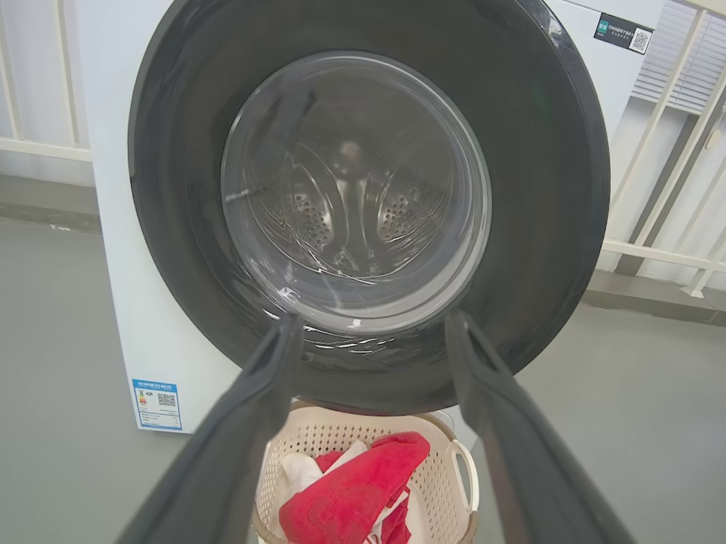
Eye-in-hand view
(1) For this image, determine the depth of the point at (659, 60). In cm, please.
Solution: Estimated at 113.0 cm.
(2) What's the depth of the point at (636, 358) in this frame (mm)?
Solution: 1096 mm from the camera.
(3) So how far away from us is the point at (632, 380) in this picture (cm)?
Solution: I'd estimate 99.4 cm.
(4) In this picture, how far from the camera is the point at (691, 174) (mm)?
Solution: Roughly 1247 mm from the viewpoint.
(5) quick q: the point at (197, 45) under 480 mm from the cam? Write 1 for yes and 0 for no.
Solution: 1
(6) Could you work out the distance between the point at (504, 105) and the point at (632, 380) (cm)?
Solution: My estimate is 103.6 cm.
